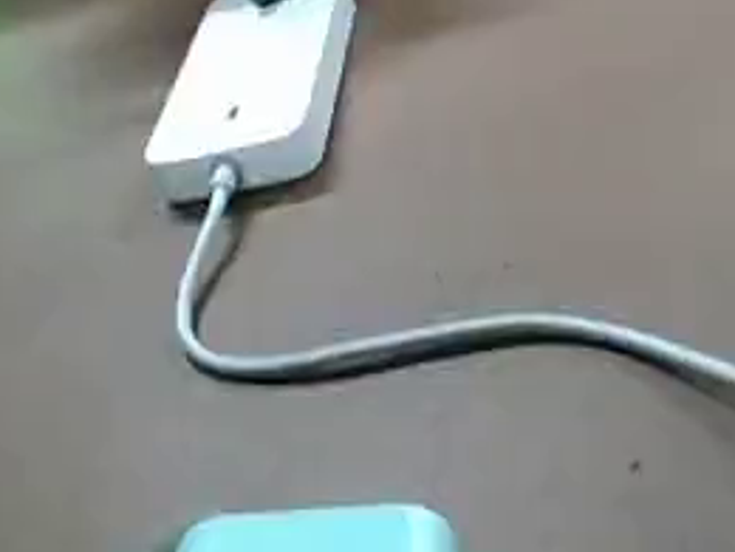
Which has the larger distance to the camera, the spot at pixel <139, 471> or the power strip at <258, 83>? Farther: the power strip at <258, 83>
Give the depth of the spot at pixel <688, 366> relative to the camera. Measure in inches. 14.6 inches or so.
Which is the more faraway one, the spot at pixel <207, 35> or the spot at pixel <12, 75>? The spot at pixel <12, 75> is further away.
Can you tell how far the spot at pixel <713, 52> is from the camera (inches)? Around 20.2 inches.
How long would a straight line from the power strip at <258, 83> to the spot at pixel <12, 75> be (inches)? Roughly 10.5 inches.
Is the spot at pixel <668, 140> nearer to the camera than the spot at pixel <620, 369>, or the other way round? The spot at pixel <620, 369> is closer.
